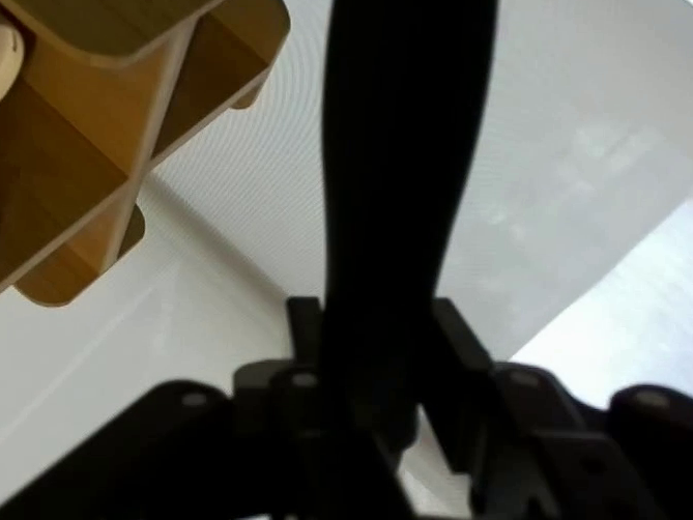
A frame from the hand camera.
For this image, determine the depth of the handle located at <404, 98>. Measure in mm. 127 millimetres
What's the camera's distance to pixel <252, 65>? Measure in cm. 41.0 centimetres
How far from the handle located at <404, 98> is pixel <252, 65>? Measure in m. 0.300 metres
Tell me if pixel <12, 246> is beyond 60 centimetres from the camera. nope
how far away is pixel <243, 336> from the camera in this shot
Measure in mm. 998 millimetres
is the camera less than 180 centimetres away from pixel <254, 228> yep
